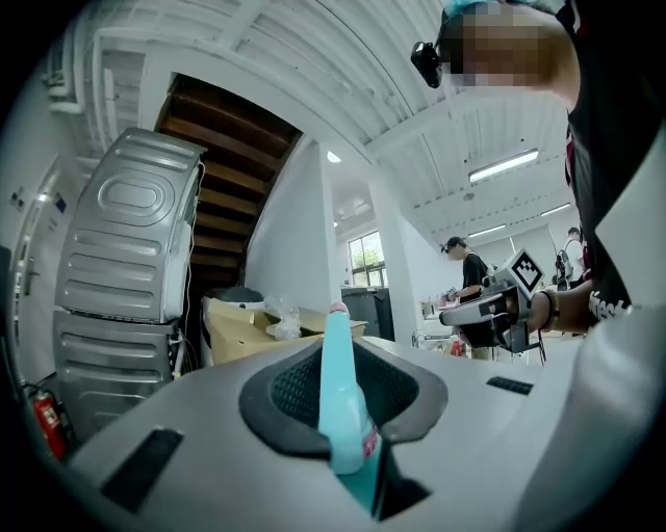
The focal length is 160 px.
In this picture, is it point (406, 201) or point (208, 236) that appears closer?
point (208, 236)

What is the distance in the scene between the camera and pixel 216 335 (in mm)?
447

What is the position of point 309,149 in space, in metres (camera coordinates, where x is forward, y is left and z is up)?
(1.393, 0.250, 1.182)

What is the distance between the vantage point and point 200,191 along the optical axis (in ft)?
3.847

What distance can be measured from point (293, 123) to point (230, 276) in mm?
2046

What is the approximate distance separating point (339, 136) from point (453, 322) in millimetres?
1669

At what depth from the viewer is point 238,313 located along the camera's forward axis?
0.773 metres

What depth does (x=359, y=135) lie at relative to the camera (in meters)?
1.481

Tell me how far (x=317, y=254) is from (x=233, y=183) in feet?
3.787

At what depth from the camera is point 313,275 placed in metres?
1.071

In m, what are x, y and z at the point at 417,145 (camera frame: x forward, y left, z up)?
(1.583, -1.069, 1.508)

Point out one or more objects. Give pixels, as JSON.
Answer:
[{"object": "bottle", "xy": [340, 390]}]

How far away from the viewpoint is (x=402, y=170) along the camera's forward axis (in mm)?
2033

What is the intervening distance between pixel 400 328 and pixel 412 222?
8.027 ft

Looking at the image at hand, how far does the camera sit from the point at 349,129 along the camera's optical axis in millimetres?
1397

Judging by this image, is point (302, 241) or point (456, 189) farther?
point (456, 189)

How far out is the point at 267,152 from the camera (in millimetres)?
1313

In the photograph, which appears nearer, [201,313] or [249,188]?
[201,313]
